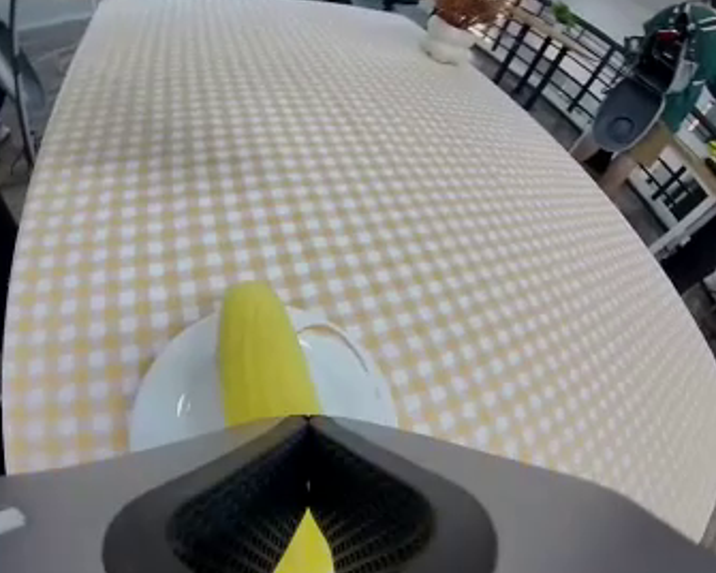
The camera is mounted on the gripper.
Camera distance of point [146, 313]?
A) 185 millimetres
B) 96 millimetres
A
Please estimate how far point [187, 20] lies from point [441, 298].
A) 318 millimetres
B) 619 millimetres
B
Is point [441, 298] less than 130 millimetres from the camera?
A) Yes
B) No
B
